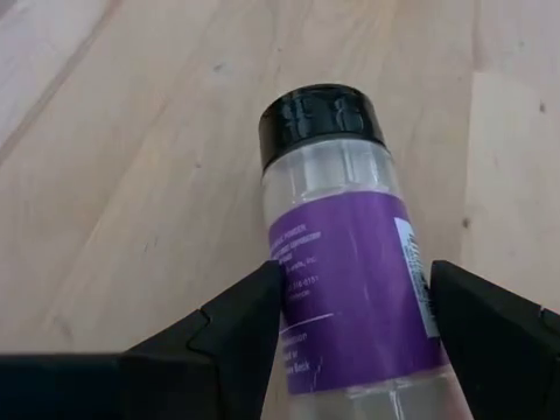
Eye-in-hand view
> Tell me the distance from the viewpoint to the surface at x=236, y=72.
0.149 metres.
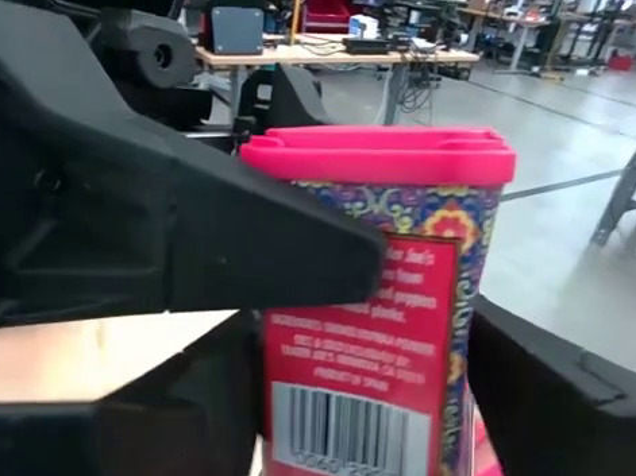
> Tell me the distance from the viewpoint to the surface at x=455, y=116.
4.108 metres.
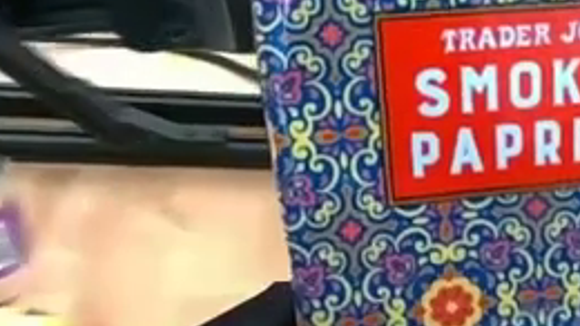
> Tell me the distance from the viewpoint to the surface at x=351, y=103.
0.082 metres.
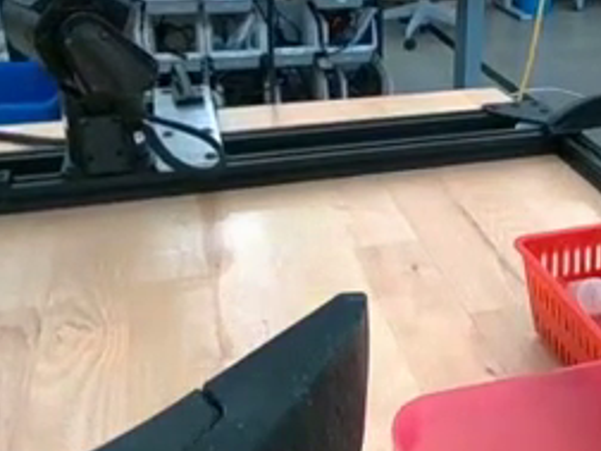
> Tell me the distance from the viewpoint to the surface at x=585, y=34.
4.072 metres.
